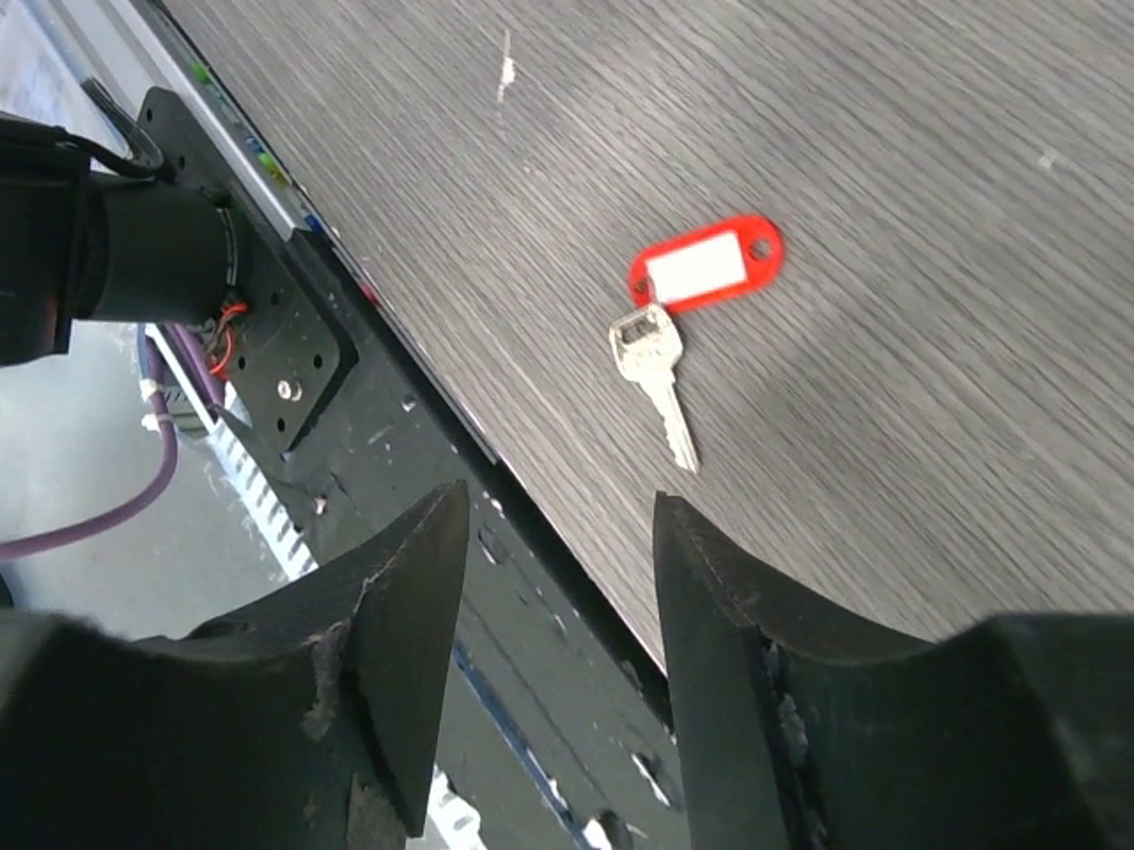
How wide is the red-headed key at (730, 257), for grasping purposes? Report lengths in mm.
22 mm
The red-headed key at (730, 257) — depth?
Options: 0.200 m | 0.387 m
0.200 m
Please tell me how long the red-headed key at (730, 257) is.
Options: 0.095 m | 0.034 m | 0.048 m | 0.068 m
0.048 m
